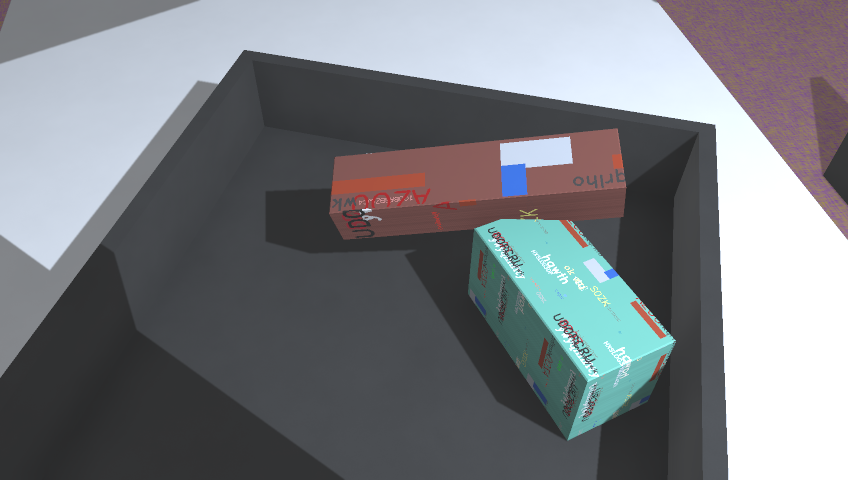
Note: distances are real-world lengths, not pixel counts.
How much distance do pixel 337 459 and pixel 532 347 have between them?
0.14 meters

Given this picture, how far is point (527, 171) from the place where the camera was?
483 mm

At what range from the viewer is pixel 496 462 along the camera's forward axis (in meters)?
0.46

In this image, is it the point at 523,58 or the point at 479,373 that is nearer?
the point at 479,373

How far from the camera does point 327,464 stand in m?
0.46

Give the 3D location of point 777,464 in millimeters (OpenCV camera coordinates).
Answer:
(226, 144, 464)

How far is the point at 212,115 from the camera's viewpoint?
0.57 metres

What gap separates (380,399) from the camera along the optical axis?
1.595 feet

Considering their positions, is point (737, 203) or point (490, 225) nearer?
point (490, 225)

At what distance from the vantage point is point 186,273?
0.56 metres

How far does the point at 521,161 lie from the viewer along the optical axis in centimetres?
48.7

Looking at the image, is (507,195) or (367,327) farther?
(367,327)

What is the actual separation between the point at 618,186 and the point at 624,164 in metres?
0.15

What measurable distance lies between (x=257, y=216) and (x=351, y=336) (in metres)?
0.15

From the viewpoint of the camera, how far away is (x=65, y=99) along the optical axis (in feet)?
2.32

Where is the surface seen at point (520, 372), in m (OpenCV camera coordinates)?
(0.067, 0.092, 0.502)

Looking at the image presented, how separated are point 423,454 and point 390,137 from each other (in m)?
0.30
